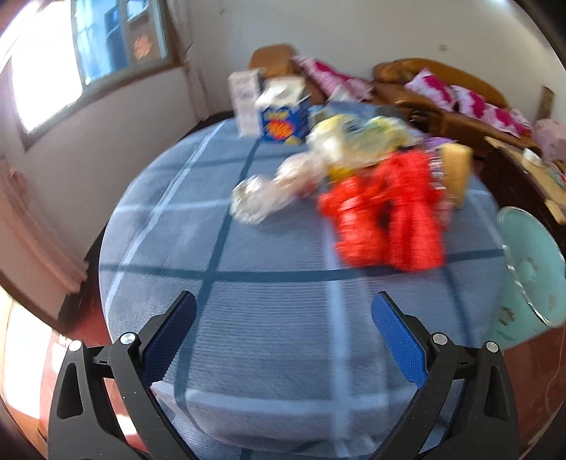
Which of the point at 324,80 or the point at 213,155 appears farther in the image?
the point at 324,80

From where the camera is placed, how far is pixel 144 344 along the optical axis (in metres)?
0.062

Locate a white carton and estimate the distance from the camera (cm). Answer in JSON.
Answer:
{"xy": [244, 99], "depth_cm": 33.2}

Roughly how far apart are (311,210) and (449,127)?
194.8cm

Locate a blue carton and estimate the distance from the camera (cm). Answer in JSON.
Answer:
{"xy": [283, 120], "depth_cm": 32.7}

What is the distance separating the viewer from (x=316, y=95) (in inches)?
42.17

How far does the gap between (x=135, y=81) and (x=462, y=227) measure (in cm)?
203.1

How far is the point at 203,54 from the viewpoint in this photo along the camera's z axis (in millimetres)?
1738

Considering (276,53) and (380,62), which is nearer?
(276,53)

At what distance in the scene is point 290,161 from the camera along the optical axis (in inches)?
9.13

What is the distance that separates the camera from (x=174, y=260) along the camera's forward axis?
0.197m

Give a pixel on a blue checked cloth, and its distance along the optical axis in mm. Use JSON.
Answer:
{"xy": [269, 311], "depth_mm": 155}

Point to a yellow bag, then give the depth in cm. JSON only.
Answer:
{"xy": [357, 138], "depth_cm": 19.4}

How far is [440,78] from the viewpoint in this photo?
4.596ft

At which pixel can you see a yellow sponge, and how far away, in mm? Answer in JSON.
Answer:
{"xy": [456, 173], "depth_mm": 167}

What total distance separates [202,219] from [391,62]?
2.641m

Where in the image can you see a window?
(117,42)

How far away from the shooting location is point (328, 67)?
3.701ft

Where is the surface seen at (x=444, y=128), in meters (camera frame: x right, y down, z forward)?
(1.362, -0.884, 1.321)

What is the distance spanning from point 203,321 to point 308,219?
0.140 metres

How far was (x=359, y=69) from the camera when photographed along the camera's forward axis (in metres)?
1.842

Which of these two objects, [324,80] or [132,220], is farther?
[324,80]

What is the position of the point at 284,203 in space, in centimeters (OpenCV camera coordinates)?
(0.1, -3.1, 22.4)
